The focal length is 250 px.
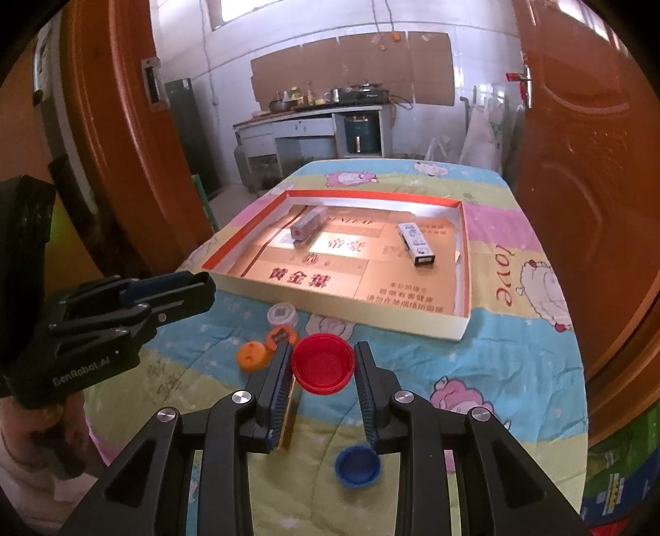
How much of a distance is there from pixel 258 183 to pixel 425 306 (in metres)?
2.246

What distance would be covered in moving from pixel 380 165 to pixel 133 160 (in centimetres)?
53.3

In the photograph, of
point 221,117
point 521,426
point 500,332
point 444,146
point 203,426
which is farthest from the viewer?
point 221,117

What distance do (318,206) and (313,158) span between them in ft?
6.125

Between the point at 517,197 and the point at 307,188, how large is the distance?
93.7 centimetres

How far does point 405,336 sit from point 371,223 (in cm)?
20.3

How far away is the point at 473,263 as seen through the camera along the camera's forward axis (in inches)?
10.68

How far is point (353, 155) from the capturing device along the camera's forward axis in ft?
5.564

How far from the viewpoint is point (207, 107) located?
7.015 ft

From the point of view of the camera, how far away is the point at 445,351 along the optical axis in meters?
0.194

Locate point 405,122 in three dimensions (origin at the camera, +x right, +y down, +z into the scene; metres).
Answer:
(0.637, -1.270, 1.659)

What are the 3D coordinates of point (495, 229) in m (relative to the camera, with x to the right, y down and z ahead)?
(0.258, -0.081, 0.319)

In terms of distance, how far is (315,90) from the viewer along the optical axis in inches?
69.61

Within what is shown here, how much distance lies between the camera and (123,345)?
0.085 metres

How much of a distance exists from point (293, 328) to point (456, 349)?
0.485ft

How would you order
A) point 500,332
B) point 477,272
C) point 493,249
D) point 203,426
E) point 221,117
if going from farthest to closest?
point 221,117 > point 493,249 > point 477,272 > point 500,332 > point 203,426

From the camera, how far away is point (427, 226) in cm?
33.8

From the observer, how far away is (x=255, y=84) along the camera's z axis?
73.22 inches

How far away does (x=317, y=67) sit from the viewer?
160.8cm

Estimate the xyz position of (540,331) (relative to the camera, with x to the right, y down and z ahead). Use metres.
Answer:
(0.215, 0.049, 0.184)

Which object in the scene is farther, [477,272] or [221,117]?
[221,117]

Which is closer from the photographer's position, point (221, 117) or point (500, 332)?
point (500, 332)

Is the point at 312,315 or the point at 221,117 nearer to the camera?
the point at 312,315
